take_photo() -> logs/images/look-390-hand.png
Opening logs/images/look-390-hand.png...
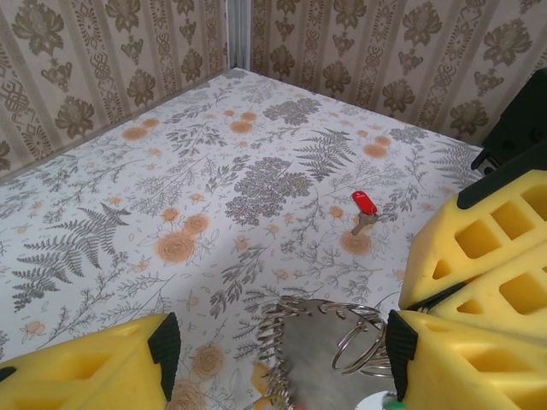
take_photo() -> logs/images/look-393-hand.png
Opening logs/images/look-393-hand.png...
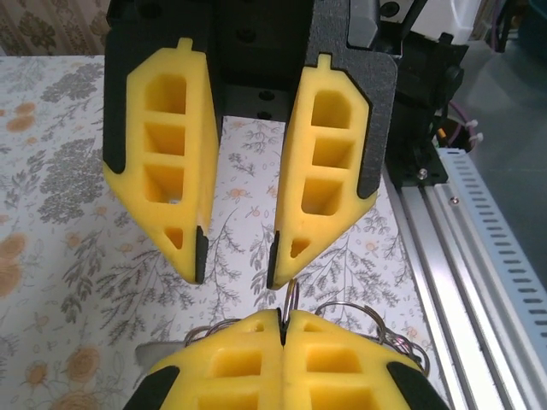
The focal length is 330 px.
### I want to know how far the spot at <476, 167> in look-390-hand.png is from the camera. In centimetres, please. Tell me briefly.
Approximately 17 centimeters.

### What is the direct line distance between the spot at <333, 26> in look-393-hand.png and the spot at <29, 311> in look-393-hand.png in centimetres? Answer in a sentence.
It's about 38 centimeters.

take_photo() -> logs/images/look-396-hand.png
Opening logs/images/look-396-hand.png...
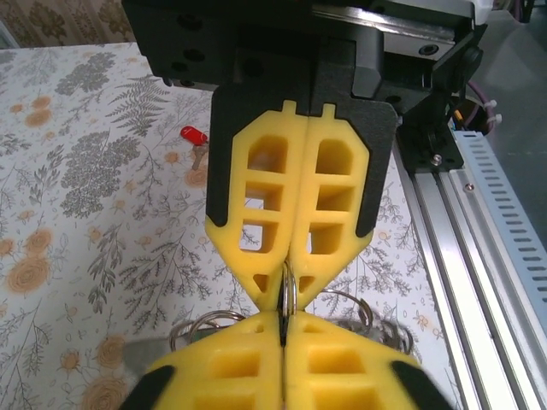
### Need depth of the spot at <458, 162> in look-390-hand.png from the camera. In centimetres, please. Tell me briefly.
56 centimeters, roughly.

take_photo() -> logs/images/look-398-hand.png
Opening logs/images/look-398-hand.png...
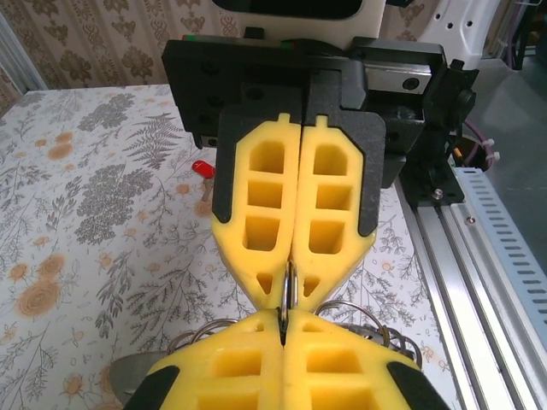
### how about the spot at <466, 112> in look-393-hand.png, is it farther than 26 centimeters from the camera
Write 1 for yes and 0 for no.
1

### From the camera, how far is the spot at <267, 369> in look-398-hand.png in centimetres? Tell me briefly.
Approximately 6 centimeters.

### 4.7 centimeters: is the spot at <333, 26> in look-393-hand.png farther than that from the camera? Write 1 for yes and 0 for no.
1

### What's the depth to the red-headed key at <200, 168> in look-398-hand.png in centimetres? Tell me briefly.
Close to 50 centimeters.

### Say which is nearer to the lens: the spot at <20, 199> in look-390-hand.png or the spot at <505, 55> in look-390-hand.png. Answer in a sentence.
The spot at <20, 199> in look-390-hand.png is closer to the camera.

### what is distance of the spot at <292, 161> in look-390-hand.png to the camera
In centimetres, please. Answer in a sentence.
It's 53 centimeters away.

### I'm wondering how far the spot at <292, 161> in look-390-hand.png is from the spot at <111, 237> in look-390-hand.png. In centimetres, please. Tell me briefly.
Looks like 28 centimeters.

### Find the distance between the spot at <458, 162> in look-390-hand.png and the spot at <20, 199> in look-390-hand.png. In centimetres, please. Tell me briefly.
Close to 66 centimeters.

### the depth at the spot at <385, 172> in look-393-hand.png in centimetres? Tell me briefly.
44 centimeters or so.

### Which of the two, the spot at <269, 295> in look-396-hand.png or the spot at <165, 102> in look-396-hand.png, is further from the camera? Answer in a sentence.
It's the spot at <165, 102> in look-396-hand.png.

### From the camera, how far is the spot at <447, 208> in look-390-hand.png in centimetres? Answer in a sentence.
The spot at <447, 208> in look-390-hand.png sits about 11 centimeters away.

